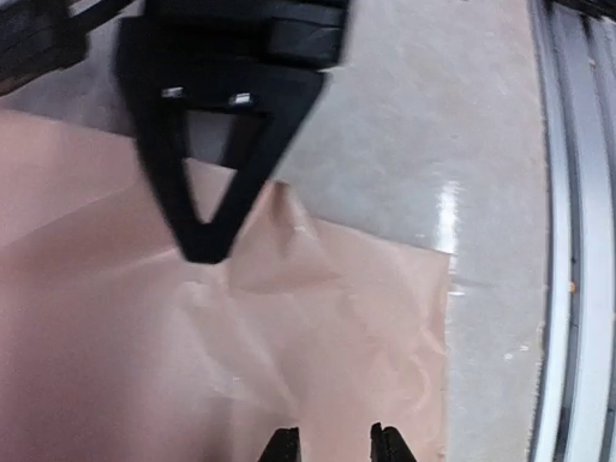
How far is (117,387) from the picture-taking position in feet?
0.47

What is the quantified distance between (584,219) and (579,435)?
0.11m

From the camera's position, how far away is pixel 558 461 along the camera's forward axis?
15.0 cm

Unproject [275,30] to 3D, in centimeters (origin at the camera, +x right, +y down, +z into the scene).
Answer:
(-1.0, -5.7, 11.1)

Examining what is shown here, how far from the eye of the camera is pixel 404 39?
20.7 cm

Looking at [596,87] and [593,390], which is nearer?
[593,390]

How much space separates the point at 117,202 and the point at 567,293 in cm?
19.6

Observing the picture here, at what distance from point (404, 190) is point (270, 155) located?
0.07 meters

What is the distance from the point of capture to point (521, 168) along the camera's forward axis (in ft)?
0.62

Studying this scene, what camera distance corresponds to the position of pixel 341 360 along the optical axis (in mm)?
161

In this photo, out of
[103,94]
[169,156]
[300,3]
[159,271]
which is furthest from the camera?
[103,94]

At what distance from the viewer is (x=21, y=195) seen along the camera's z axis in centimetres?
13.4

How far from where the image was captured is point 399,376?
161 mm

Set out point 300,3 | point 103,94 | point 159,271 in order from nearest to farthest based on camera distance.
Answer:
1. point 300,3
2. point 159,271
3. point 103,94

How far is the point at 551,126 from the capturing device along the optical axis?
0.644 feet

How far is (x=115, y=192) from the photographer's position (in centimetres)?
14.2

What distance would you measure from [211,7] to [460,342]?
0.15 metres

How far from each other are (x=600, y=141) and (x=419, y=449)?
18.9cm

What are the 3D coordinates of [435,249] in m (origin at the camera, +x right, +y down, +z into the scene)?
(0.054, 0.008, 0.176)

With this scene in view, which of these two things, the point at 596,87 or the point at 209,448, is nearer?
the point at 209,448

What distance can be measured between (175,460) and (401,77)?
201mm

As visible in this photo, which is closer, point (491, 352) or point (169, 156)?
point (169, 156)

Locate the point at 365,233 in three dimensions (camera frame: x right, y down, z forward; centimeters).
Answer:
(2.4, 0.1, 17.4)
